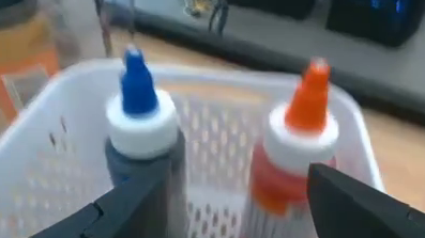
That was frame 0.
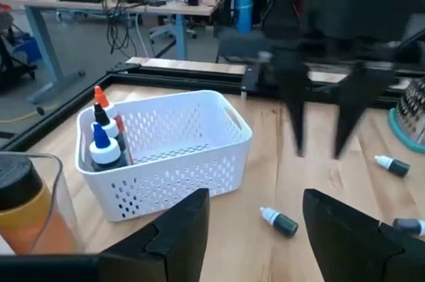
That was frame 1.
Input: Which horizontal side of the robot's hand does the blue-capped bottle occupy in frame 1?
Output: left
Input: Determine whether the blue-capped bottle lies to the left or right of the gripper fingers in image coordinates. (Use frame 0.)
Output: left
